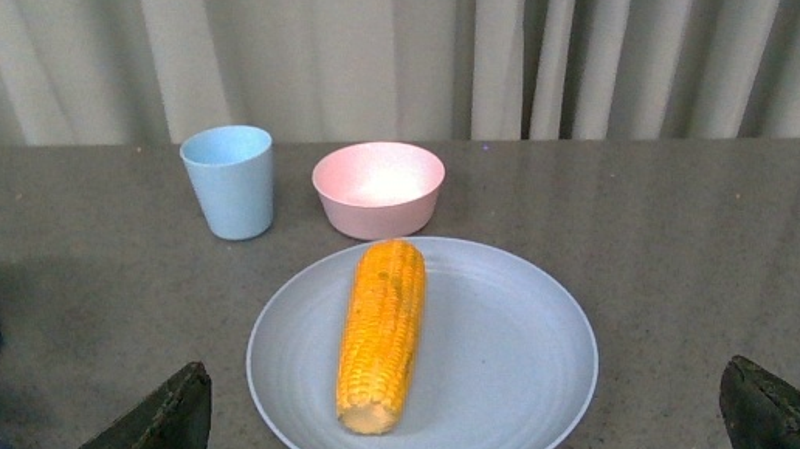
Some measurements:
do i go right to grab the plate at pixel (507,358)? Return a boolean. true
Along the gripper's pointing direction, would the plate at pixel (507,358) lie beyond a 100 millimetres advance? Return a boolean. true
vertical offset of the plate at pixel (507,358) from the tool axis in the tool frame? down by 210 millimetres
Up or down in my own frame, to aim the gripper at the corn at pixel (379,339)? down
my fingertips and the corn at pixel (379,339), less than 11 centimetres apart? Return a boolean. false
